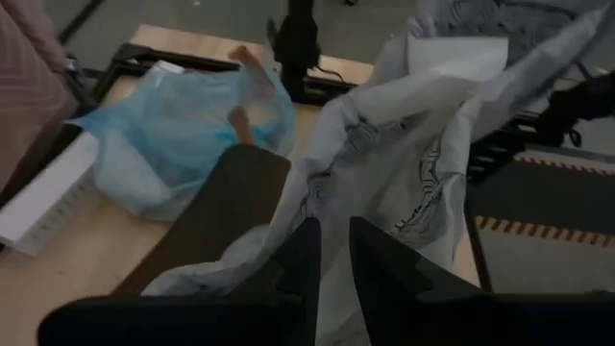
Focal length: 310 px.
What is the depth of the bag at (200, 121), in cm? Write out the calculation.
Actual span ≈ 30.3 cm
Edge pixels: (95, 182), (277, 77)
Span in pixels = √((277 - 95)² + (182 - 77)²) = 210 px
Distance from the camera = focal length × actual span / span in pixels = 310 × 30.3 / 210 = 44.7 cm
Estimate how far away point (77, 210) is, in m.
0.472
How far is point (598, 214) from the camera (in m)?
1.691
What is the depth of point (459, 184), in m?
0.122
